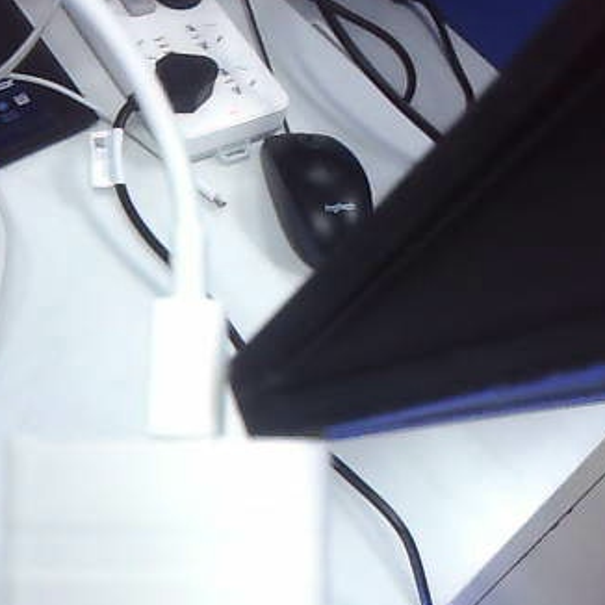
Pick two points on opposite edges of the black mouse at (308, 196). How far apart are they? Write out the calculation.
Real size: about 5.9 cm
Edge pixels: (277, 208), (364, 176)
Apparent size = sqrt((364 - 277)^2 + (208 - 176)^2) = 93 px
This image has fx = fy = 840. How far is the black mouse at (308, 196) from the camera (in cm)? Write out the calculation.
Depth = focal length * real size / apparent size = 840 * 5.9 / 93 = 53.3 cm
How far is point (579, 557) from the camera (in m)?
1.404
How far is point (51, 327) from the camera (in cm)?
46.6
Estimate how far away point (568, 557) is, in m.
1.399
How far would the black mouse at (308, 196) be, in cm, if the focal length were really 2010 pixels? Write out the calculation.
Depth = focal length * real size / apparent size = 2010 * 5.9 / 93 = 127.5 cm
